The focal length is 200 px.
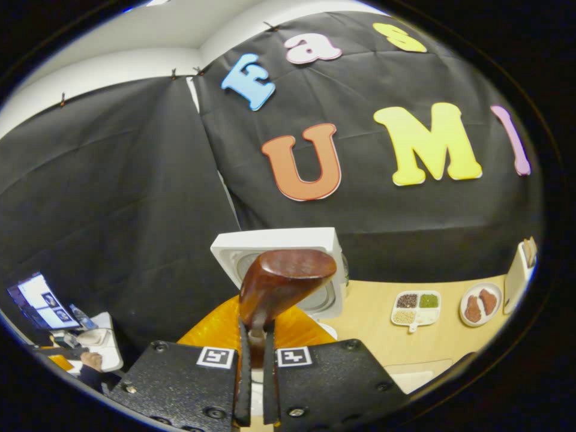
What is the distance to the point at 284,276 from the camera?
64mm

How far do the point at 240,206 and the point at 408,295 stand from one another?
33.56 inches

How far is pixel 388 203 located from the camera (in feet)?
2.065

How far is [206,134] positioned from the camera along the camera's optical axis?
82.1 cm

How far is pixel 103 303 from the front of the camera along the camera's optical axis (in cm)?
49.5

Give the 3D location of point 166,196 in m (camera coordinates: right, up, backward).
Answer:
(-0.550, 0.107, -0.755)

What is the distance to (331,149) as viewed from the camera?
0.662 meters

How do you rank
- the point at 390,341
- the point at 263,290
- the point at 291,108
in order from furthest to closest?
the point at 291,108, the point at 390,341, the point at 263,290

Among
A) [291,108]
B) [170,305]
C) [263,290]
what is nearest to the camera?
[263,290]

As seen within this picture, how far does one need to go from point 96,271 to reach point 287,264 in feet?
3.374

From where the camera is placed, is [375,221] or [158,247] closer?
[375,221]

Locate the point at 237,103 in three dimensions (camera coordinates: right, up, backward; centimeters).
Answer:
(-20.5, 59.2, -72.6)

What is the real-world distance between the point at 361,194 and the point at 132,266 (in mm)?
1088

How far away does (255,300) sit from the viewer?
0.240 feet

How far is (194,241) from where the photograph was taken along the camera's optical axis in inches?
31.57

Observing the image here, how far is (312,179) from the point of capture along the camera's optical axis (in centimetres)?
73.3

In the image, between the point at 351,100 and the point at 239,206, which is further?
the point at 239,206

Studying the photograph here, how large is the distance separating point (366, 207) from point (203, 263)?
755 millimetres

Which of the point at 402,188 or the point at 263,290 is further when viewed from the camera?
the point at 402,188

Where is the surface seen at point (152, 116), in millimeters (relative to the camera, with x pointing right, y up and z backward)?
(-645, 590, -664)

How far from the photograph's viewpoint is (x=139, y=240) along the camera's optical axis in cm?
75.5

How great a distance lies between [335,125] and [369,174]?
23.7cm

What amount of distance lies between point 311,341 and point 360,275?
76.6 cm
